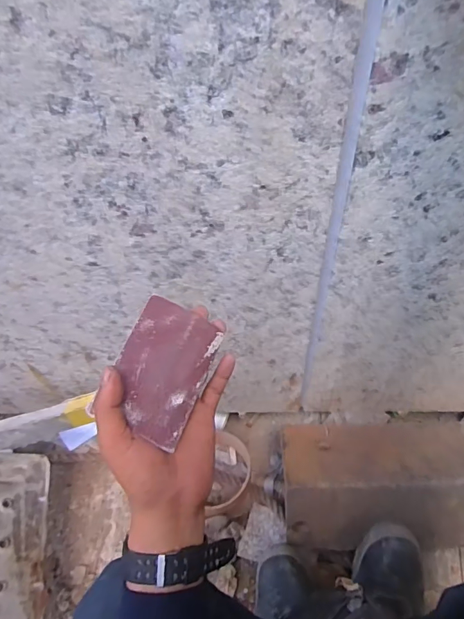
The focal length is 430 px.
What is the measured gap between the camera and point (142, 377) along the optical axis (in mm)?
357

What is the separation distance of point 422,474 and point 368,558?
0.163 m

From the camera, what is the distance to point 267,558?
28.12 inches

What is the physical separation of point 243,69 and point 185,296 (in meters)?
0.290

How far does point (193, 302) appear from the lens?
57.2 cm

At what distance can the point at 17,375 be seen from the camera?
0.765 metres

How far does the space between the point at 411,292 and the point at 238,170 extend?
0.283m

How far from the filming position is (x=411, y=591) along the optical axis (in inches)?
24.70

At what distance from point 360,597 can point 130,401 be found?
255 millimetres

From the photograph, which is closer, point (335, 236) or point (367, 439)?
point (335, 236)

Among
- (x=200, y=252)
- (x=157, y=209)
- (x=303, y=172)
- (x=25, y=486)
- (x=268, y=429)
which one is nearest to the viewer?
(x=303, y=172)

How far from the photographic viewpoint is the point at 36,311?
596 millimetres

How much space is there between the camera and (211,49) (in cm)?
33.0

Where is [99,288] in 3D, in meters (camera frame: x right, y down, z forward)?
(-0.170, -0.025, 0.561)

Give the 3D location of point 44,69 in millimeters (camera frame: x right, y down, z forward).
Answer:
(-144, -185, 346)

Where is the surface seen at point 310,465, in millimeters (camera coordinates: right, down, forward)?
(136, 268, 719)

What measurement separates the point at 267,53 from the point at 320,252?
221mm

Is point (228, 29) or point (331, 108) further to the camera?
point (331, 108)

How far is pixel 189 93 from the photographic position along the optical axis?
1.169ft

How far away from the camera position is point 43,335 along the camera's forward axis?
2.120ft

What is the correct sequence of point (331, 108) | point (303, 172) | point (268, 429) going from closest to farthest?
1. point (331, 108)
2. point (303, 172)
3. point (268, 429)

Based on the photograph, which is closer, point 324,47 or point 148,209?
point 324,47

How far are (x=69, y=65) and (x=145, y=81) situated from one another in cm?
5.7
